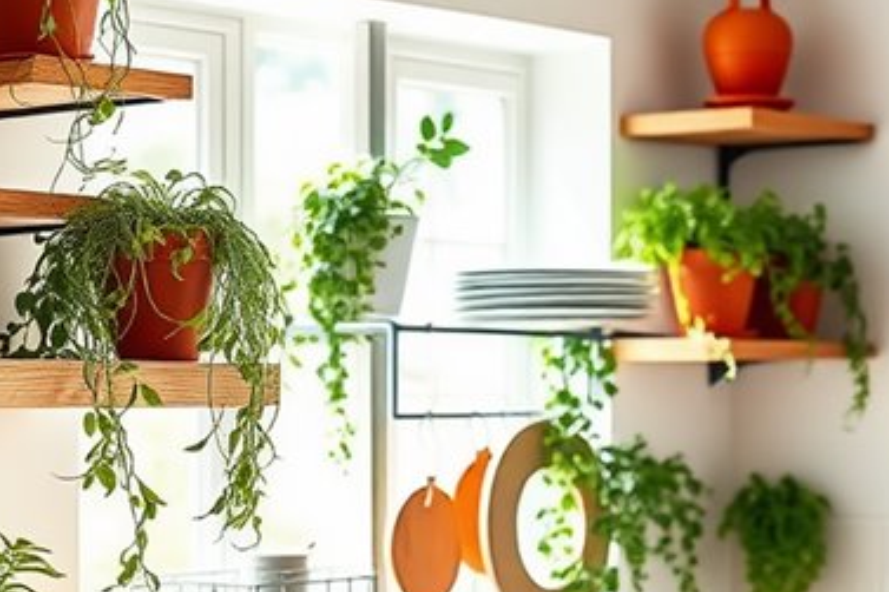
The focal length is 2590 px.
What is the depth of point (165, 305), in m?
2.88
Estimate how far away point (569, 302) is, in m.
3.82
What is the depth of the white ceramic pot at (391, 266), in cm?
364.5
